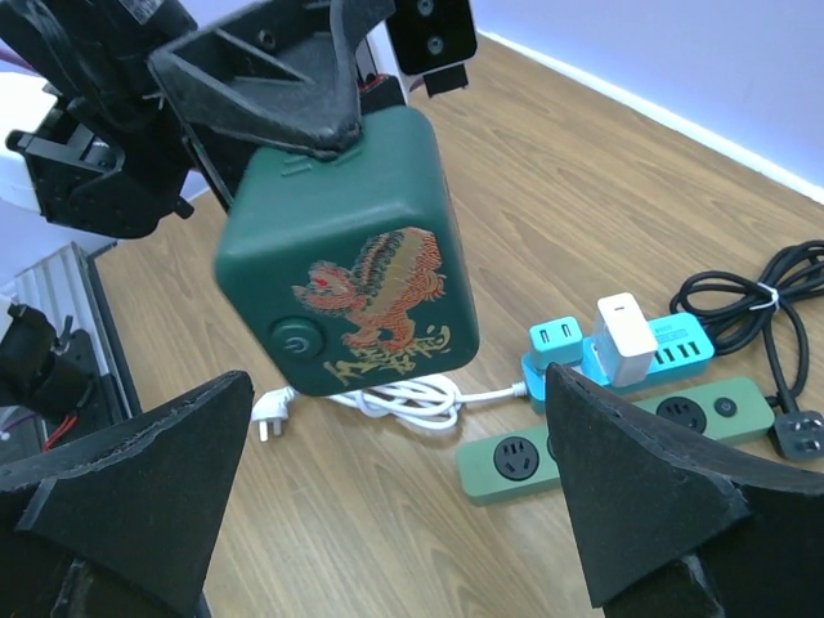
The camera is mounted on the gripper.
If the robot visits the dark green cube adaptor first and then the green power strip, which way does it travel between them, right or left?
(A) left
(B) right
B
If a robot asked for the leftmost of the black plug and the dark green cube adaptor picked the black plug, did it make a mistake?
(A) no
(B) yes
B
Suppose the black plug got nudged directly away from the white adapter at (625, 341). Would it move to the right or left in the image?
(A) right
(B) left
A
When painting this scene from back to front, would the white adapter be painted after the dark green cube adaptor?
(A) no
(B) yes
A
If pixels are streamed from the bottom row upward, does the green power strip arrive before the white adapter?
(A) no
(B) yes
B
